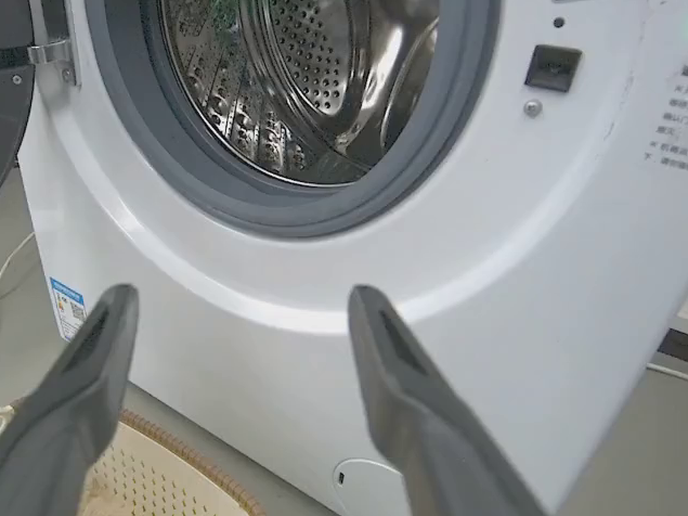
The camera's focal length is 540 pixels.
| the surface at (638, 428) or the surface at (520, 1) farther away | surface at (638, 428) |
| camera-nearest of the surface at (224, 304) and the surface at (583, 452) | surface at (583, 452) |
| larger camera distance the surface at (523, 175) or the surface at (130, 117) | surface at (130, 117) |
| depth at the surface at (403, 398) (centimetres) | 8 |
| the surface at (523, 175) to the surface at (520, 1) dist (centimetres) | 9 |
